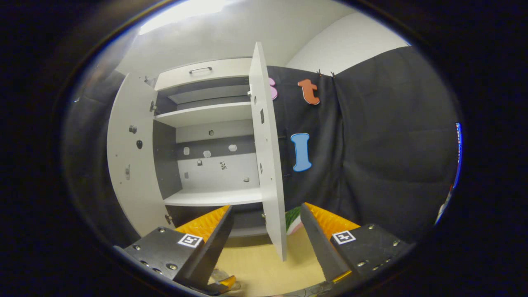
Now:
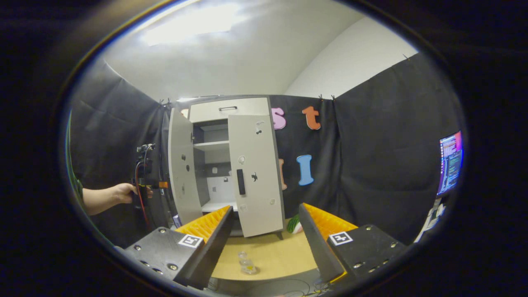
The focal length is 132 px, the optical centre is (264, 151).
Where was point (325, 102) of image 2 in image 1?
[324, 78]
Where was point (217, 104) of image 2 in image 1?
[189, 67]
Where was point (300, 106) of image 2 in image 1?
[295, 78]
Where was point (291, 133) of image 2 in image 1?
[285, 107]
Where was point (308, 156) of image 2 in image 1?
[305, 135]
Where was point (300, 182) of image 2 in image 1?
[295, 167]
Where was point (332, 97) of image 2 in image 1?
[332, 74]
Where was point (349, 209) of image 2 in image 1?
[352, 202]
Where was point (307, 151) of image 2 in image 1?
[303, 128]
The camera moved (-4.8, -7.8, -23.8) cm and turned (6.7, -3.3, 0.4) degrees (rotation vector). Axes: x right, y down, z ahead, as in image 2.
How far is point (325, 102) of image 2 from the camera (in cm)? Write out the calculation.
Same point in image 1: (324, 78)
Lens distortion: too large to triangulate
Depth ≈ 132.2 cm
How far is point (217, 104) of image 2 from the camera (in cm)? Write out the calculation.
Same point in image 1: (189, 67)
Lens distortion: too large to triangulate
Depth ≈ 75.9 cm
